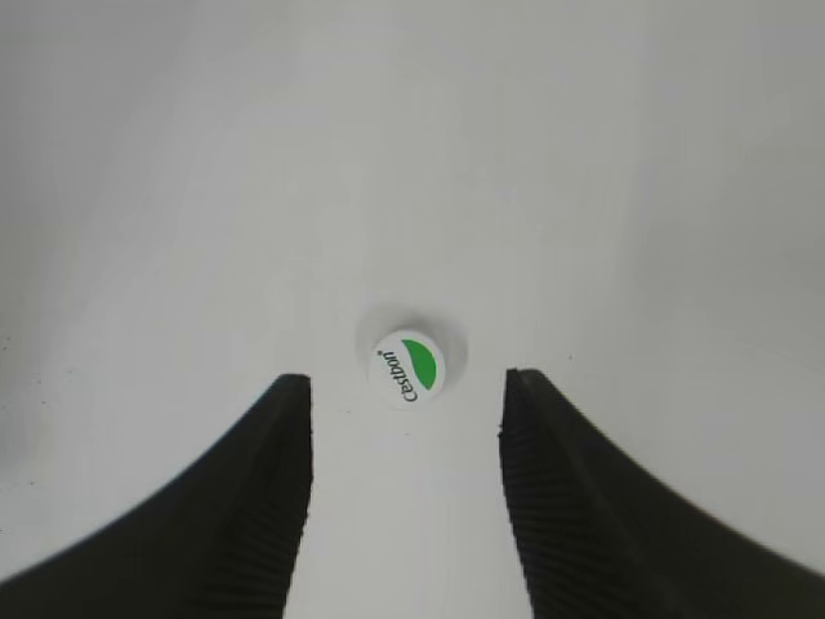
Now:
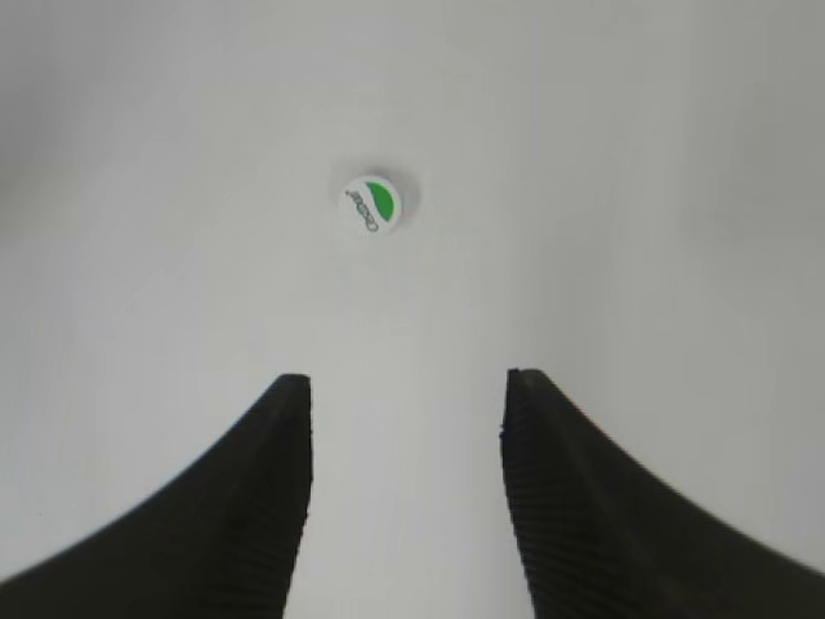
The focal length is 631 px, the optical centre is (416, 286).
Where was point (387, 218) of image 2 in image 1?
[428, 385]
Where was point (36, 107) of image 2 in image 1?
[7, 245]
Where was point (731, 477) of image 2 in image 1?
out of view
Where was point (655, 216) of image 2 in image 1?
[766, 379]
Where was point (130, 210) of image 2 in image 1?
[113, 369]
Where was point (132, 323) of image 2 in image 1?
[107, 510]
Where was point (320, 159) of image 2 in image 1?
[346, 307]
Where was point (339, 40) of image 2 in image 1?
[372, 166]
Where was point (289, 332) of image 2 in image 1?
hidden
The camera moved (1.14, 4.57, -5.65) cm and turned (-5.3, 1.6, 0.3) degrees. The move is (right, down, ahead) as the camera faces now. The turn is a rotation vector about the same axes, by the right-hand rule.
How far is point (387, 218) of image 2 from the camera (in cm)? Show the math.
Match in image 1: (428, 385)
Lens distortion: small
Without the rotation = (428, 385) rotated by (5.3, -1.6, -0.3) degrees = (411, 326)
Parallax in y = 326 - 218 = 108 px
Pixels from centre = 326 - 286 = 40 px
Depth = (focal length * move down - pixels from centre * move ahead) / parallax = (631 * 4.57 - 40 * (-5.65)) / 108 = (2883.67 - (-226)) / 108 = 3109.67 / 108 = 28.8 cm
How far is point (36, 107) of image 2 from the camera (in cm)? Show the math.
Match in image 1: (7, 245)
Lens distortion: small
Without the rotation = (7, 245) rotated by (5.3, -1.6, -0.3) degrees = (-23, 187)
Parallax in y = 187 - 107 = 80 px
Pixels from centre = 187 - 286 = -99 px
Depth = (focal length * move down - pixels from centre * move ahead) / parallax = (631 * 4.57 - (-99) * (-5.65)) / 80 = (2883.67 - 559.35) / 80 = 2324.32 / 80 = 29.1 cm
